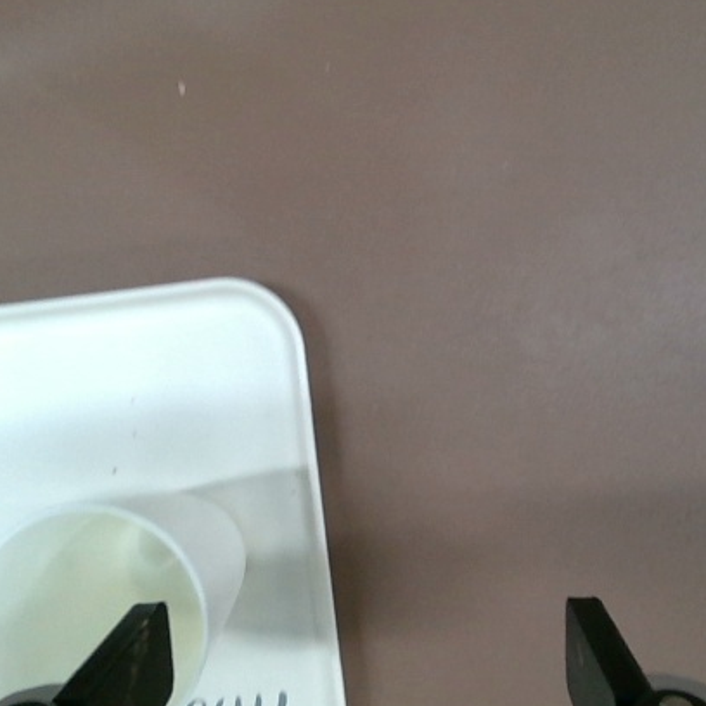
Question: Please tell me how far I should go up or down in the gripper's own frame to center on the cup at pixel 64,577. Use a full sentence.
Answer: The TCP, moving up or down in the tool frame to center on the cup at pixel 64,577, needs to go 31 mm down.

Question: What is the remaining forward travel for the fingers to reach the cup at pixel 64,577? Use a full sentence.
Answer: Along the gripper's pointing direction, the cup at pixel 64,577 lies ahead of the fingertips by 89 mm.

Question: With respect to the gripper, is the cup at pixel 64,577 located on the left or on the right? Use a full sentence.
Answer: The side of the gripper that the cup at pixel 64,577 is on is the left.

